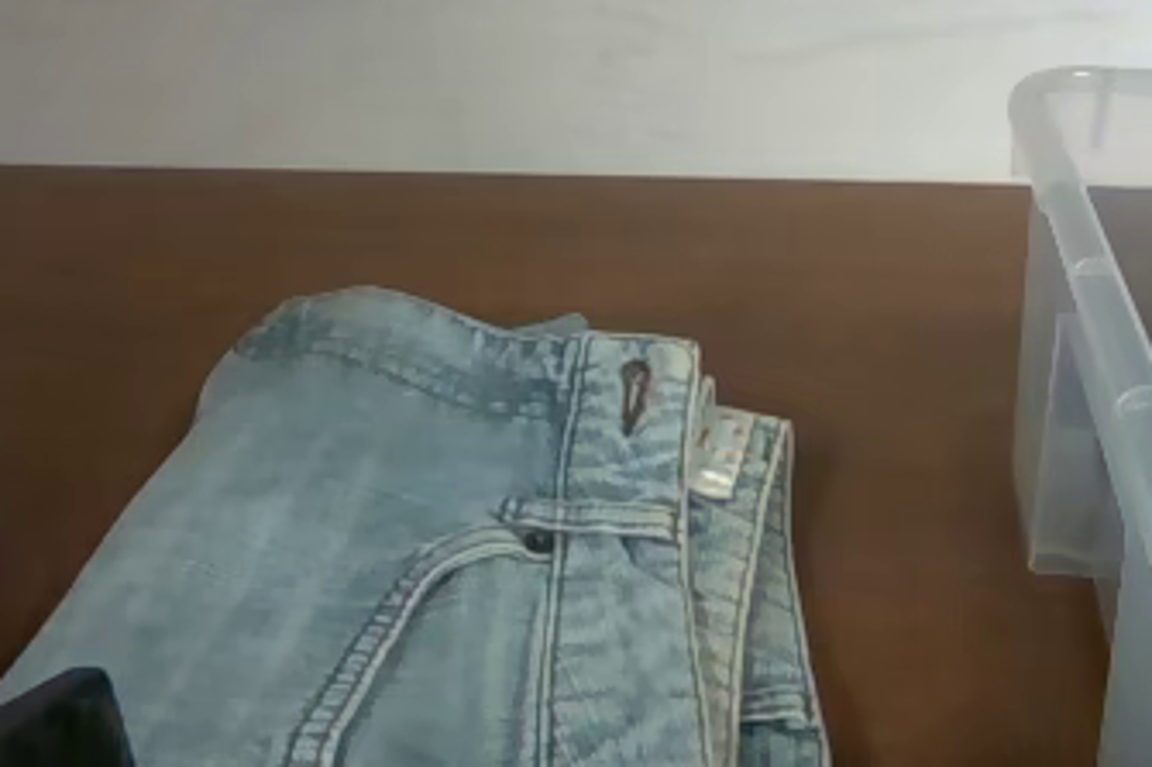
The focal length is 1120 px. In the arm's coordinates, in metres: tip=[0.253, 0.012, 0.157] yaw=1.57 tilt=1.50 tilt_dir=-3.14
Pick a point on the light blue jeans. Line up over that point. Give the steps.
Light blue jeans: at (421, 607)
Going straight down, the gripper lands: below the image
Offset right in the image ≈ -0.069 m
Offset up in the image ≈ 0.154 m
Image right, in the arm's axes = (cos(yaw), sin(yaw)) = (cos(1.57), sin(1.57)) = (0.001, 1.000)
Image up, in the arm's axes = (-sin(yaw), cos(yaw)) = (-1.000, 0.001)
Move = offset right * image right + offset up * image up = -0.069 * (0.001, 1.000) + 0.154 * (-1.000, 0.001) = (-0.154, -0.069) m
Target = tip + move = (0.253, 0.012) + (-0.154, -0.069) = (0.099, -0.057) m
Length of the move = sqrt((-0.154)^2 + (-0.069)^2) = 0.169 m
Lined up before moving (within 0.02 m)? 0.169 >= 0.02, so no
